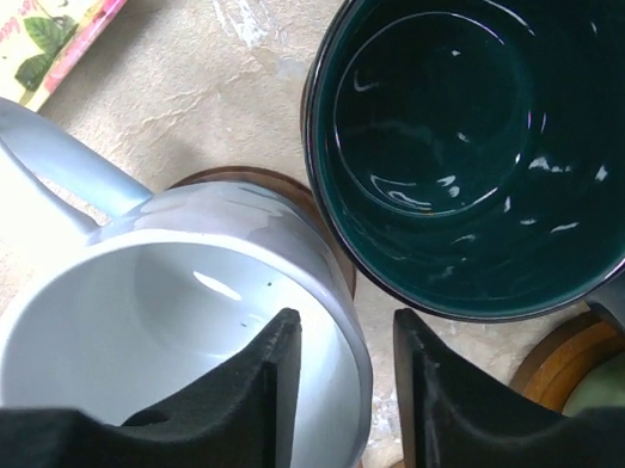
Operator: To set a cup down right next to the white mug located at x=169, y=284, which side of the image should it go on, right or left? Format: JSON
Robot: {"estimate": "left"}
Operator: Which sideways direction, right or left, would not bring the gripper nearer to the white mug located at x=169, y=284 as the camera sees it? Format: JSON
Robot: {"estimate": "right"}
